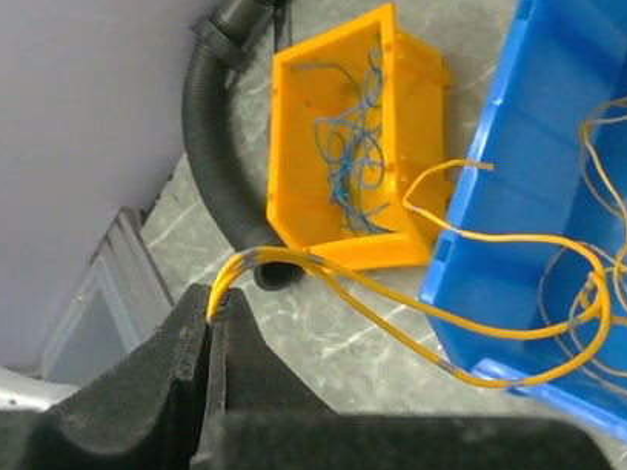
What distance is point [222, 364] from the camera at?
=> The distance from the camera to point [222, 364] is 4 inches.
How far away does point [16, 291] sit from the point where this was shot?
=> The z-distance from the camera to point [16, 291] is 32 inches.
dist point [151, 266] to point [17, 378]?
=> Taking depth into account, point [151, 266] and point [17, 378] are 9 inches apart.
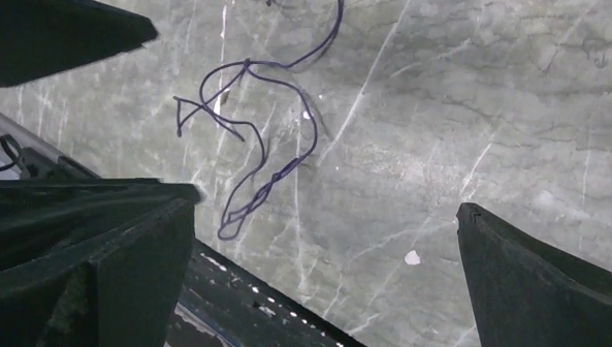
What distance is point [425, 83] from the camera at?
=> The distance from the camera to point [425, 83] is 9 inches.
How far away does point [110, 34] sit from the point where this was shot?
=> The z-distance from the camera to point [110, 34] is 8 inches.
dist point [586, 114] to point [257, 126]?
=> Taking depth into account, point [586, 114] and point [257, 126] are 8 inches apart.
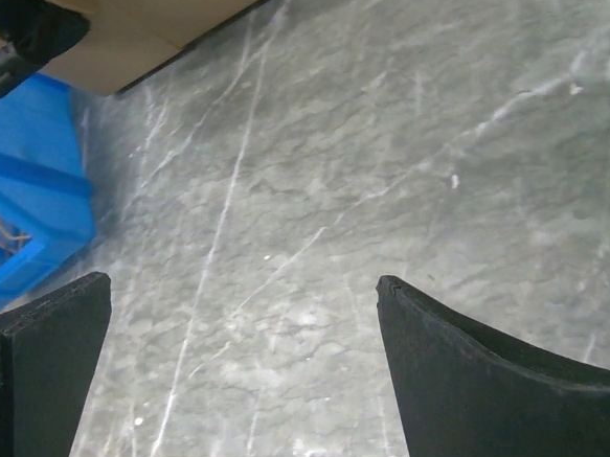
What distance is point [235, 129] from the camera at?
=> The distance from the camera to point [235, 129] is 14 inches.
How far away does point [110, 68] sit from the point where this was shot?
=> The z-distance from the camera to point [110, 68] is 15 inches.
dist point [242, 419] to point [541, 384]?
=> Taking depth into account, point [242, 419] and point [541, 384] are 11 inches apart.
